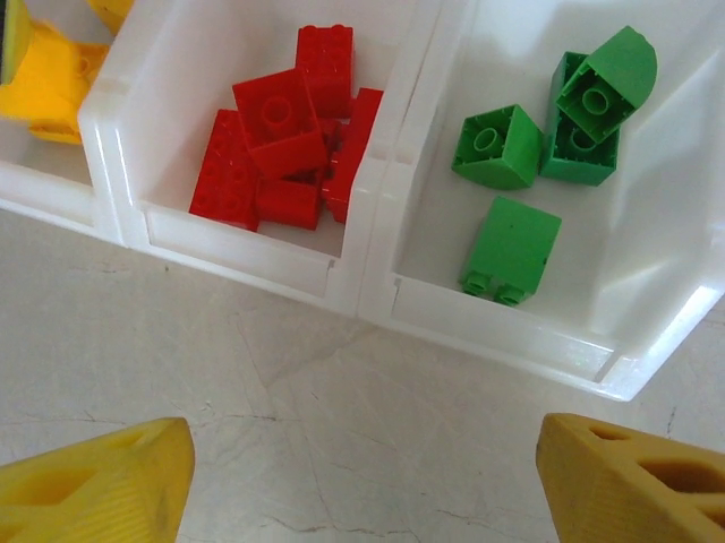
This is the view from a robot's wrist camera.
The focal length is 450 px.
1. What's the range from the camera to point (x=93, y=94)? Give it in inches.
7.2in
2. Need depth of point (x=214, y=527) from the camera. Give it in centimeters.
21.1cm
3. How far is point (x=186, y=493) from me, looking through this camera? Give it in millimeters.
92mm
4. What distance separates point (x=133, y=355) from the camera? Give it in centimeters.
23.6cm
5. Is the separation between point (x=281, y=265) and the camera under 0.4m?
Yes
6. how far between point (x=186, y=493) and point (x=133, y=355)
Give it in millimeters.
167mm
